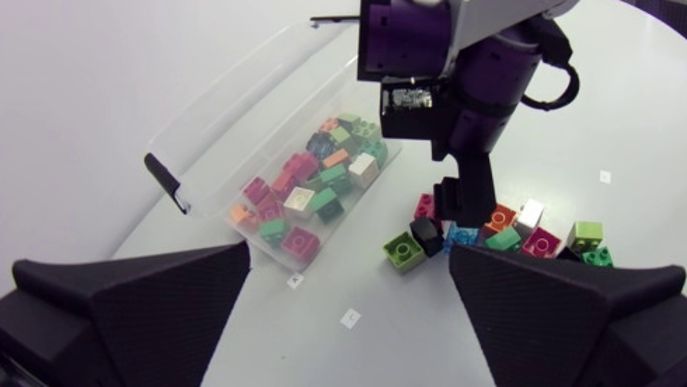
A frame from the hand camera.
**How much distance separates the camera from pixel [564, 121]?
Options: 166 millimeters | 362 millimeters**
362 millimeters

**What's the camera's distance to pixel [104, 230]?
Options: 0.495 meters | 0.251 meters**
0.495 meters

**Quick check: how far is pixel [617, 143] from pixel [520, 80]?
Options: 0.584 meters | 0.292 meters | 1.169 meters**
0.292 meters

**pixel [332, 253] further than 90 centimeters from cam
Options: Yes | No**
No

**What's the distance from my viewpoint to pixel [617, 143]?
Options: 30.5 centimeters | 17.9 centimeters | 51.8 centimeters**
30.5 centimeters

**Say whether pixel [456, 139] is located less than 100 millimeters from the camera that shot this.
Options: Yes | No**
No

